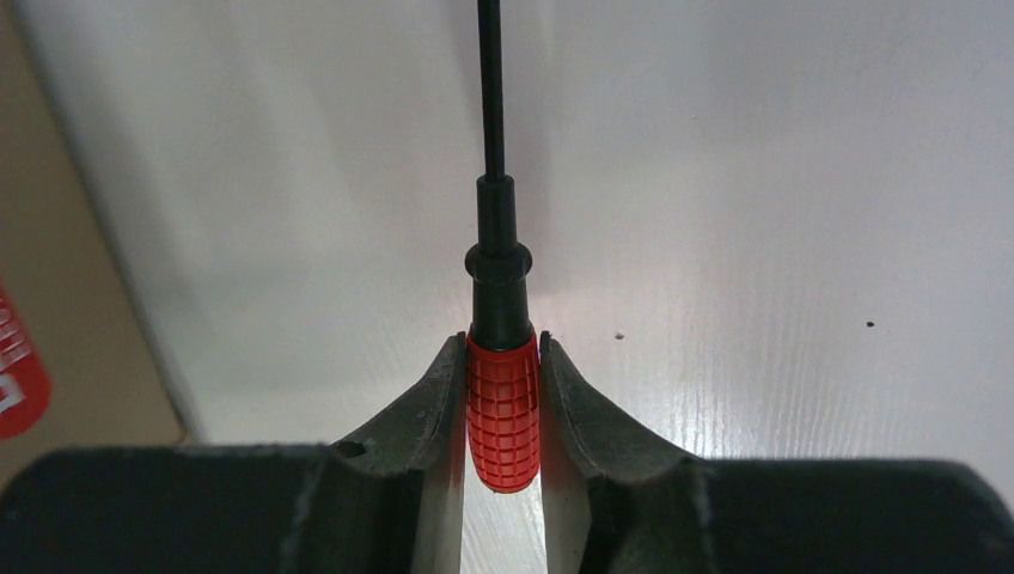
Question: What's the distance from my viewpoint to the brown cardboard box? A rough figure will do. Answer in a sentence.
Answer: It's 19 centimetres away.

